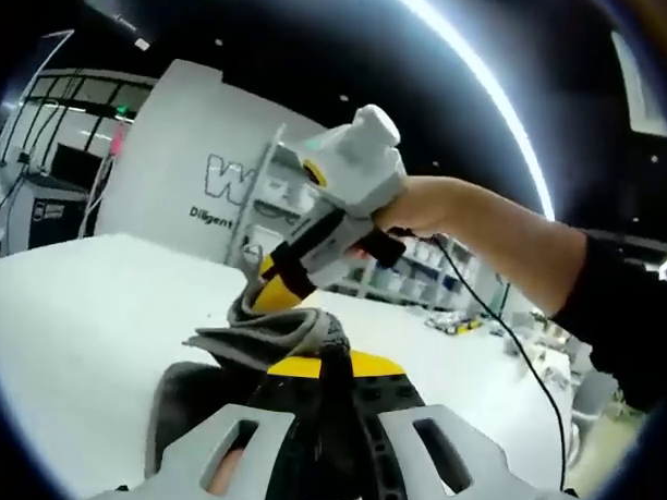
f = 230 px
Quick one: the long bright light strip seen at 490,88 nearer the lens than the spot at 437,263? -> yes
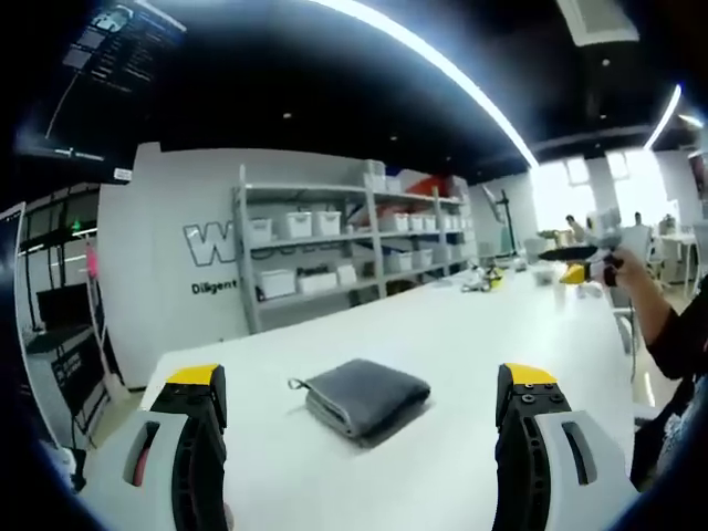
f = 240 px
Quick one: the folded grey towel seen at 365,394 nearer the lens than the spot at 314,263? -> yes
